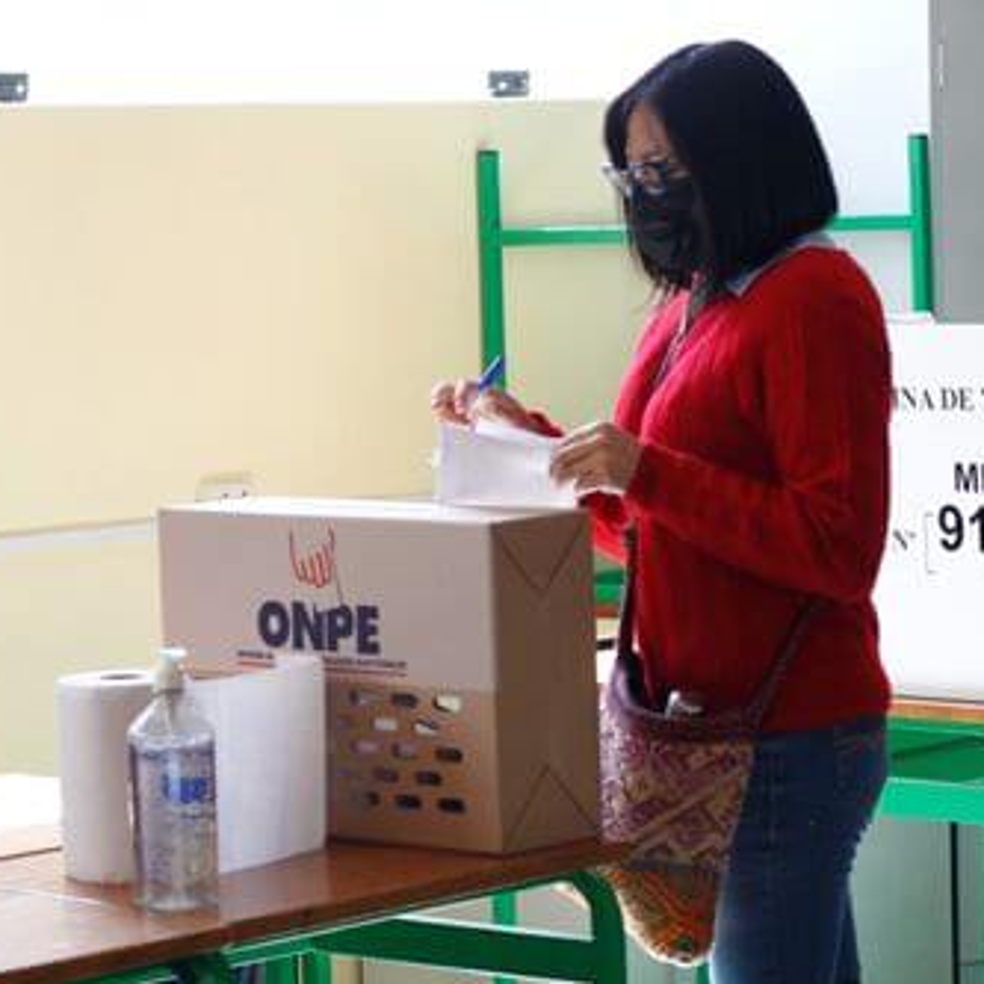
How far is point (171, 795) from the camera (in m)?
2.81
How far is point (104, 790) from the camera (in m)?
2.94
